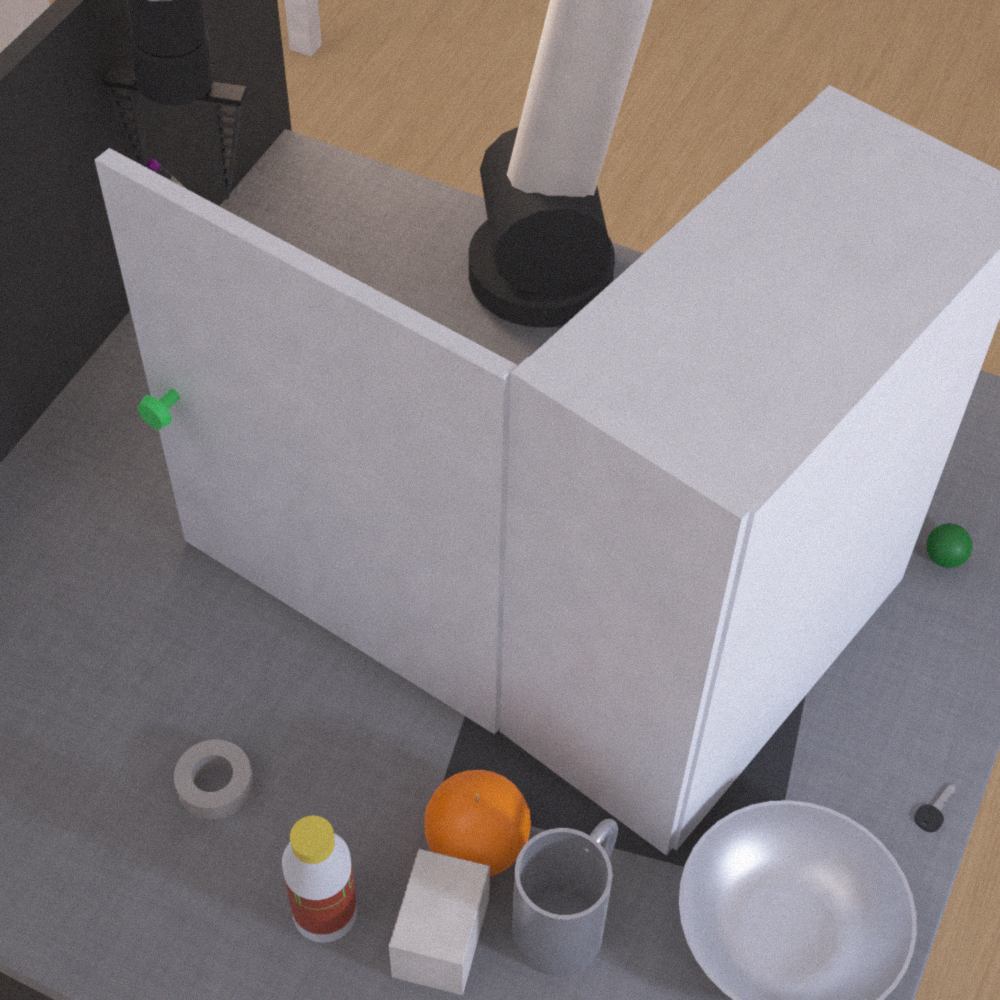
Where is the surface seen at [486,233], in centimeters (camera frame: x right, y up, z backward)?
(-1.3, 26.1, -162.0)

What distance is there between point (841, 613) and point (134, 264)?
59.4 cm

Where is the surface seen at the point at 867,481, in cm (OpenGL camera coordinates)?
(24.6, 1.2, -110.6)

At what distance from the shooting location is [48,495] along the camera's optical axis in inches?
57.65

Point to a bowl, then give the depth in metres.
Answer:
(797, 906), 1.240 metres

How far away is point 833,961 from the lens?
3.983 feet

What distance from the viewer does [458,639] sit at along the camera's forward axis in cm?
124.7

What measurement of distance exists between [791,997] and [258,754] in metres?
0.45

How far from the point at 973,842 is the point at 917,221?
1.40 meters

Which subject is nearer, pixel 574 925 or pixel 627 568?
pixel 627 568

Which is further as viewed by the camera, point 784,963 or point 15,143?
point 15,143

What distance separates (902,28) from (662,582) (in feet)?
8.48

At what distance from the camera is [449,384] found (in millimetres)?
1017

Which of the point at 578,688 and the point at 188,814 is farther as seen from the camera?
the point at 188,814

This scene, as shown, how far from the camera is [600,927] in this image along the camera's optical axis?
117.4 cm

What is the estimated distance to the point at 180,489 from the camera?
1365mm

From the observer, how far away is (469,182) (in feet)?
9.88

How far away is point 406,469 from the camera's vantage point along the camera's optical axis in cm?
111.9
